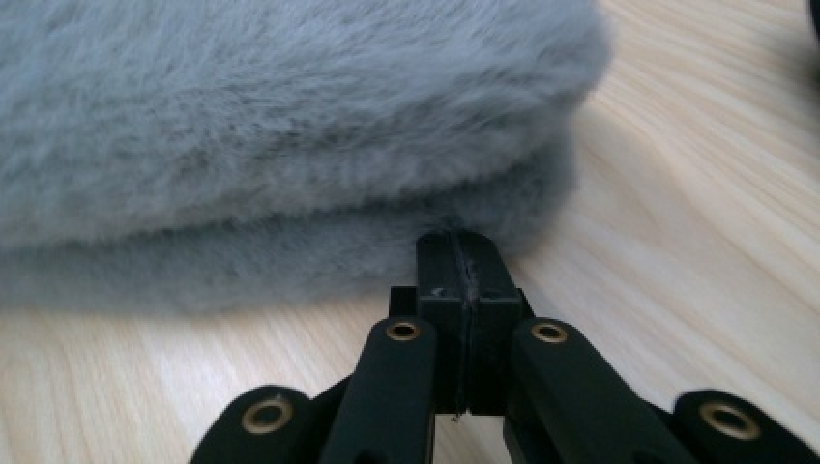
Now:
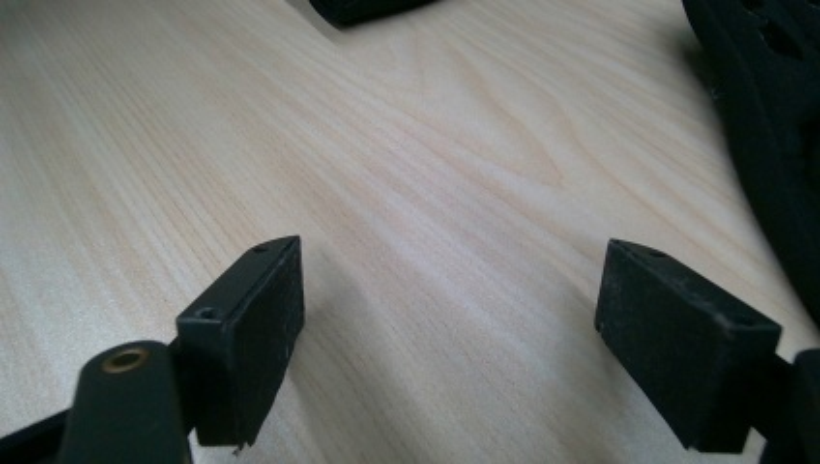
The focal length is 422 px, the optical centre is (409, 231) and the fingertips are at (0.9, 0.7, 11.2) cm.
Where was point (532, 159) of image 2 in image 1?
[627, 210]
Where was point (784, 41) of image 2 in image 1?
out of view
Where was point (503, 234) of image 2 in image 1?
[595, 295]
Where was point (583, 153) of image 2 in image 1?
[683, 202]
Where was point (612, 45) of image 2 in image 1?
[719, 71]
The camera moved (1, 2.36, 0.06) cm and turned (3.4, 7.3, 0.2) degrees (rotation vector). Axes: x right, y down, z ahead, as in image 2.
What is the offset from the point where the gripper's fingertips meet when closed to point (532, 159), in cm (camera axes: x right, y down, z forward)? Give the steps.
Match in image 1: (627, 210)
Lens distortion: small
Without the rotation = (627, 210) rotated by (-3.4, -7.3, -0.2) degrees = (563, 235)
Disparity in y = 235 - 159 = 76 px
Pixels from centre = 235 - 231 = 4 px
Depth = (focal length * move down - pixels from centre * move ahead) / disparity = (422 * 2.36 - 4 * 0.06) / 76 = (995.92 - 0.24) / 76 = 995.68 / 76 = 13.1 cm
Right of the camera = (x - centre x) * depth / focal length = (532 - 409) * 13.1 / 422 = 3.8 cm
Down from the camera = (y - centre y) * depth / focal length = (159 - 231) * 13.1 / 422 = -2.2 cm
From the fingertips = (right, down, depth) - fingertips = (3.8, -2.2, 13.1) - (0.9, 0.7, 11.2) = (2.9, -2.9, 1.9) cm
If I closed now, would that point be between the fingertips? no
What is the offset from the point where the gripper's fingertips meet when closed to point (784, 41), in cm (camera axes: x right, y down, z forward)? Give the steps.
Match in image 1: out of view, so can't triangulate
Estimated depth ~ 13.4 cm
Right of the camera = (x - centre x) * depth / focal length = (784 - 409) * 13.4 / 422 = 11.9 cm
Down from the camera = (y - centre y) * depth / focal length = (41 - 231) * 13.4 / 422 = -6.0 cm
From the fingertips = (right, down, depth) - fingertips = (11.9, -6.0, 13.4) - (0.9, 0.7, 11.2) = (11.0, -6.7, 2.2) cm
If I closed now, would that point be between the fingertips? no
